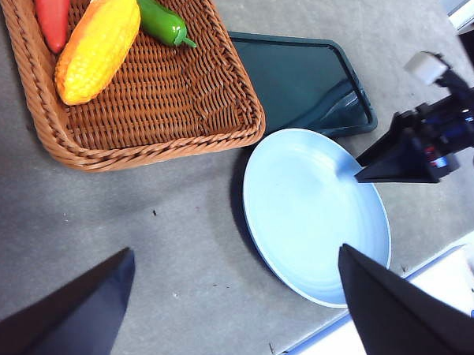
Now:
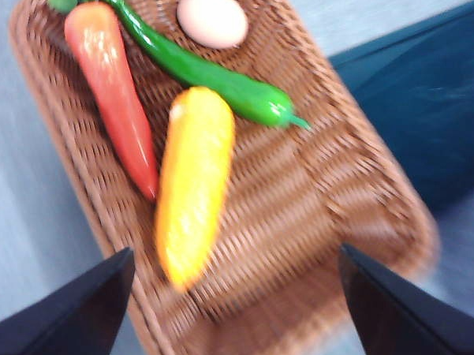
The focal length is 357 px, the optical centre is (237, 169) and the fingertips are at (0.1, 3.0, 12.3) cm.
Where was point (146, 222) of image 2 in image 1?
[50, 65]
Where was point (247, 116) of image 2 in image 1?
[151, 28]
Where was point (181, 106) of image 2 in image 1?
out of view
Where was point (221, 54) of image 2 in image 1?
out of view
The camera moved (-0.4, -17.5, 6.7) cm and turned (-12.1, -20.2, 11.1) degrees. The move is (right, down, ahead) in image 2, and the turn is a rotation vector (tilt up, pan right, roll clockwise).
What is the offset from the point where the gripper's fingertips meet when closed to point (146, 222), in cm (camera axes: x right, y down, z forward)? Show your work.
In image 1: (50, 65)
Lens distortion: small
With the camera's turn undone = (50, 65) rotated by (12.1, 20.2, -11.1) degrees = (160, 21)
Shift in y = 21 - 222 = -201 px
Pixels from centre = 21 - 169 = -148 px
Depth = (focal length · move down - pixels from centre · move ahead) / shift = (357 · (-17.5) - (-148) · 6.7) / (-201) = (-6247.5 - (-991.6)) / (-201) = -5255.9 / (-201) = 26.1 cm
Right of the camera = (x - centre x) · depth / focal length = (146 - 237) · 26.1 / 357 = -6.7 cm
Down from the camera = (y - centre y) · depth / focal length = (222 - 169) · 26.1 / 357 = 3.9 cm
From the fingertips = (right, down, depth) - fingertips = (-6.7, 3.9, 26.1) - (0.1, 3.0, 12.3) = (-6.8, 0.9, 13.8) cm
Between the fingers? no
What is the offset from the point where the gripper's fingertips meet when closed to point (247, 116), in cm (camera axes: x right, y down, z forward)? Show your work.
In image 1: (151, 28)
Lens distortion: small
With the camera's turn undone = (151, 28) rotated by (12.1, 20.2, -11.1) degrees = (241, -52)
Shift in y = -52 - 116 = -168 px
Pixels from centre = -52 - 169 = -221 px
Depth = (focal length · move down - pixels from centre · move ahead) / shift = (357 · (-17.5) - (-221) · 6.7) / (-168) = (-6247.5 - (-1480.7)) / (-168) = -4766.8 / (-168) = 28.4 cm
Right of the camera = (x - centre x) · depth / focal length = (247 - 237) · 28.4 / 357 = 0.8 cm
Down from the camera = (y - centre y) · depth / focal length = (116 - 169) · 28.4 / 357 = -4.2 cm
From the fingertips = (right, down, depth) - fingertips = (0.8, -4.2, 28.4) - (0.1, 3.0, 12.3) = (0.7, -7.2, 16.1) cm
Between the fingers? no
